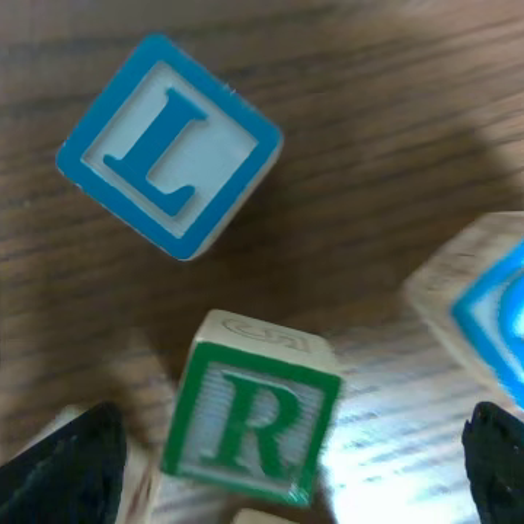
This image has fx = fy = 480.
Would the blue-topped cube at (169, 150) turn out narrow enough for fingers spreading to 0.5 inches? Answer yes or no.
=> no
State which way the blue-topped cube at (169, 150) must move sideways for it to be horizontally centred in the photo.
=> right
